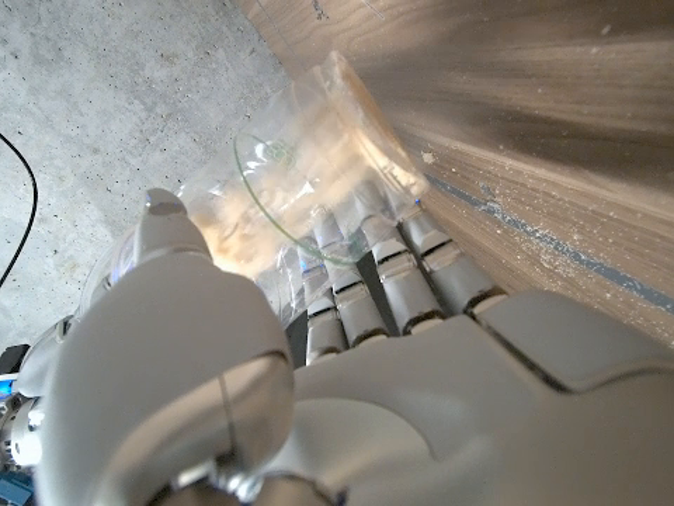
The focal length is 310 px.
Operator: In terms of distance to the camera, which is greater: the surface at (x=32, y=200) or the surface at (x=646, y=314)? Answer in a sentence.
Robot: Between the surface at (x=32, y=200) and the surface at (x=646, y=314), the object deeper in the scene is the surface at (x=32, y=200).
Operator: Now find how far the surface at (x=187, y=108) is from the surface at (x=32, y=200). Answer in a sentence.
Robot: In the real scene, the surface at (x=32, y=200) and the surface at (x=187, y=108) are separated by 412 millimetres, point to point.
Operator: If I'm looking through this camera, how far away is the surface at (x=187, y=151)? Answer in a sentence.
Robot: The estimated depth of the surface at (x=187, y=151) from the camera is 765 millimetres.
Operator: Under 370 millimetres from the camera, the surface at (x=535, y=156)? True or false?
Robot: true
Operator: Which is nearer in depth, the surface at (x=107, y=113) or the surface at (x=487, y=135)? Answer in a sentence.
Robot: Of the two, the surface at (x=107, y=113) and the surface at (x=487, y=135), the one nearest the camera is the surface at (x=487, y=135).
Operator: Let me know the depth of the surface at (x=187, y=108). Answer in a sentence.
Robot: Looking through the camera, the surface at (x=187, y=108) is about 730 millimetres away.
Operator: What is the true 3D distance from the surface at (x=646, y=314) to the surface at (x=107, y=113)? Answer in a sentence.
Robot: The straight-line distance between the surface at (x=646, y=314) and the surface at (x=107, y=113) is 917 millimetres.
